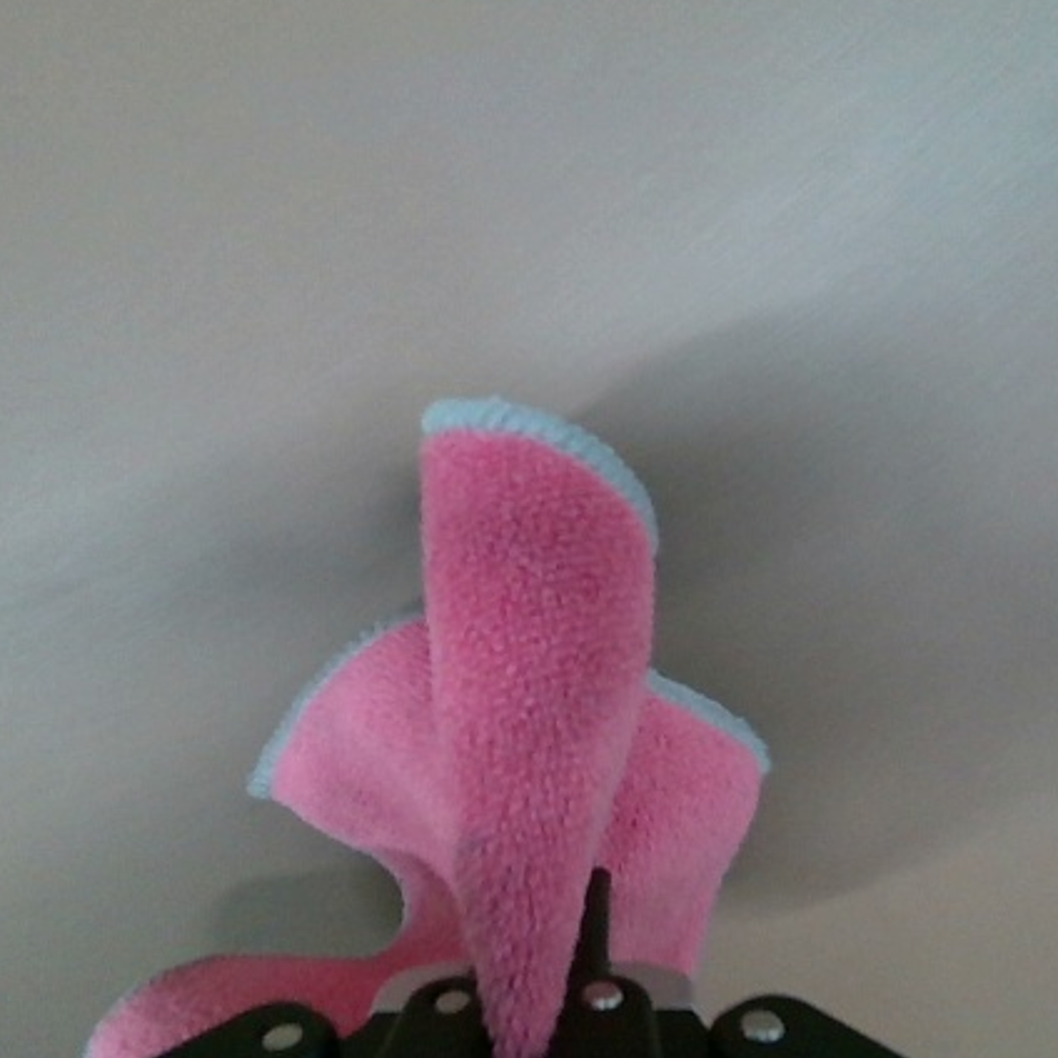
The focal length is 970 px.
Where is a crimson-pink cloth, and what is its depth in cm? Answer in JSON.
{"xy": [497, 747], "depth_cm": 14.3}
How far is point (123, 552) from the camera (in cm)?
22.3
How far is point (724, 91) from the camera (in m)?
0.194
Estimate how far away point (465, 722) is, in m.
0.146
